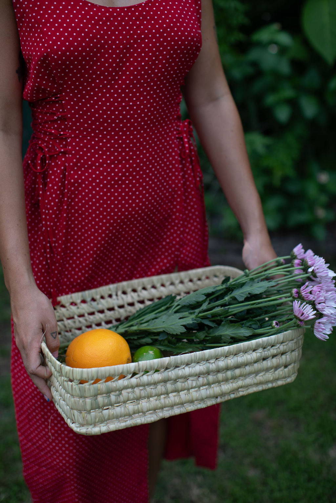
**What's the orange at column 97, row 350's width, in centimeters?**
Roughly 8.8 centimeters.

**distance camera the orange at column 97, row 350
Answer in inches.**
35.9 inches from the camera.

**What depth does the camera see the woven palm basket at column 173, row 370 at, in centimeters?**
It's about 86.6 centimeters away.

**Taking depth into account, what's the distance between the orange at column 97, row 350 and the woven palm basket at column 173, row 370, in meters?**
Around 0.113 meters.

